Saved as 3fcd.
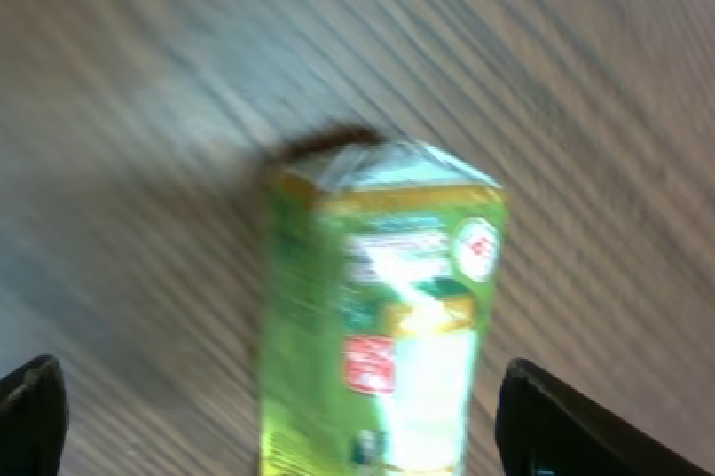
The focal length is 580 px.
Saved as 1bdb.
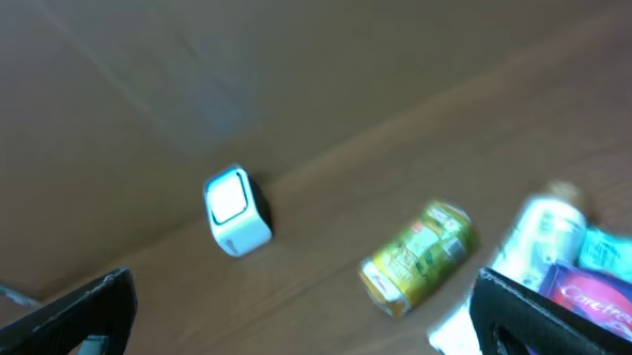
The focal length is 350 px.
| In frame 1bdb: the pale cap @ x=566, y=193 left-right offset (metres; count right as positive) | +0.26 |
